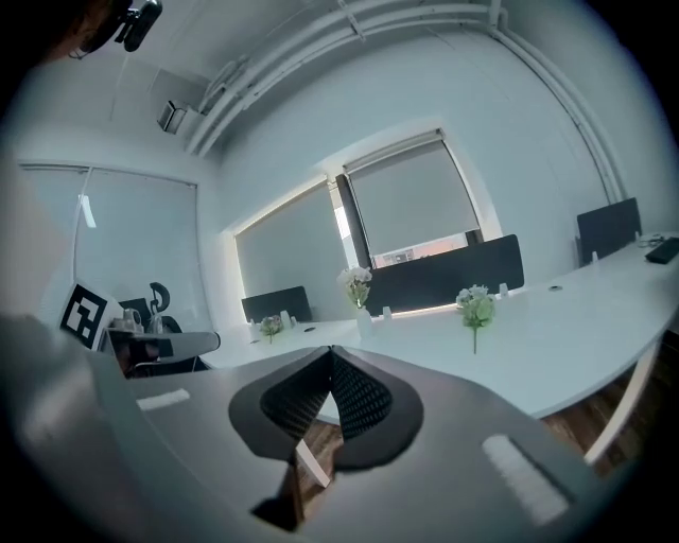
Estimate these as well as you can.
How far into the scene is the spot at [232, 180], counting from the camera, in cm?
approximately 140.8 centimeters

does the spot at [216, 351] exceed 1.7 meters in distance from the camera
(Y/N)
N

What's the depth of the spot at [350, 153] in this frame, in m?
approximately 0.889 meters

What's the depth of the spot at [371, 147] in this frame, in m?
approximately 0.871 meters

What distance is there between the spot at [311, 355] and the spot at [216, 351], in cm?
approximately 101.8 centimeters

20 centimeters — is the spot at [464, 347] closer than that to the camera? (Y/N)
N

